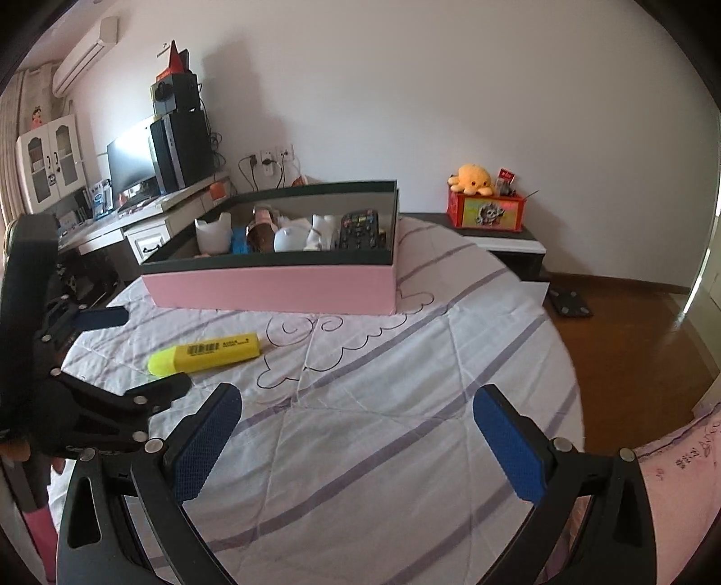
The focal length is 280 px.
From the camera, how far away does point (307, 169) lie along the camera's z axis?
1.21 metres

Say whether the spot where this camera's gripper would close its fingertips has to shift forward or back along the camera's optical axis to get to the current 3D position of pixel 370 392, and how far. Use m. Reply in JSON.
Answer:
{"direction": "forward", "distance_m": 0.038}

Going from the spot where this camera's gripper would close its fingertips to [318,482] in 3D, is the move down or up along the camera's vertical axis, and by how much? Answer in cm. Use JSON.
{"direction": "down", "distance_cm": 5.4}

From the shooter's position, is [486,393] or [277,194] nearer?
[486,393]

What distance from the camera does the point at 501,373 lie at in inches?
6.45

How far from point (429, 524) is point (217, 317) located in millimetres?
241

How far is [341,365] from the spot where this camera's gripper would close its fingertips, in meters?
0.06

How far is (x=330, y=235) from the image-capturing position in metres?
0.27

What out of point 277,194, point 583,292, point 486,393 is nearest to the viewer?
point 486,393

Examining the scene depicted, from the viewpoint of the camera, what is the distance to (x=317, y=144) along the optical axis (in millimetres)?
1128

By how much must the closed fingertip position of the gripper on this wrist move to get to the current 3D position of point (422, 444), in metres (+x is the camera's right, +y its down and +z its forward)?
(0.036, 0.038, 0.006)

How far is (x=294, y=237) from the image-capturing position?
0.876ft

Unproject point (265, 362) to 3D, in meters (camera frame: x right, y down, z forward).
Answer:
(-0.067, 0.041, 0.196)

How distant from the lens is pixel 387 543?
9.4 cm

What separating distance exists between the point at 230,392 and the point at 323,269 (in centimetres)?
13.1

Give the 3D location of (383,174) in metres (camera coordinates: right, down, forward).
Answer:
(0.132, -0.623, 1.191)

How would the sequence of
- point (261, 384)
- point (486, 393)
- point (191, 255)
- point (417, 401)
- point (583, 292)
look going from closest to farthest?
point (486, 393) → point (417, 401) → point (261, 384) → point (191, 255) → point (583, 292)

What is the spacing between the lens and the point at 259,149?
3.777 ft

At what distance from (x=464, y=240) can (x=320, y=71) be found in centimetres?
116.6

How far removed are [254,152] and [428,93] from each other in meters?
0.87

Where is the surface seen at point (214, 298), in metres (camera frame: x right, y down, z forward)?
(-0.138, -0.009, 0.249)

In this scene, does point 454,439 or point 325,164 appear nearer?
point 454,439

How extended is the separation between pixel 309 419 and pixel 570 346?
1.35 meters

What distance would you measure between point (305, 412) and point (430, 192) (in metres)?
1.28

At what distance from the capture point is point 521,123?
0.91 meters

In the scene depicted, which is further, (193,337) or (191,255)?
(191,255)

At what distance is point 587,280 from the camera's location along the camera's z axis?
4.333 ft
